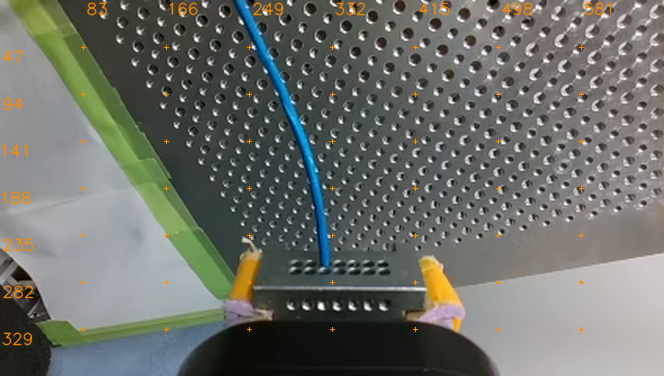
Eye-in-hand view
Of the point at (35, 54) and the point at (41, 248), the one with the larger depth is the point at (41, 248).
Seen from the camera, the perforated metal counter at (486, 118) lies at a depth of 0.377 m.
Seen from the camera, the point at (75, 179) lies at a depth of 0.474 m.
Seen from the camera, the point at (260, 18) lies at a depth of 0.346 m.
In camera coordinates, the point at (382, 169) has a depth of 0.419 m.
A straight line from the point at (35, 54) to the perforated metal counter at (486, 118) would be 0.371 m long.
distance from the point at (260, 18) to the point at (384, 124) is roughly 0.127 m
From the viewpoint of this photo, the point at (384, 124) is 0.390 m away.
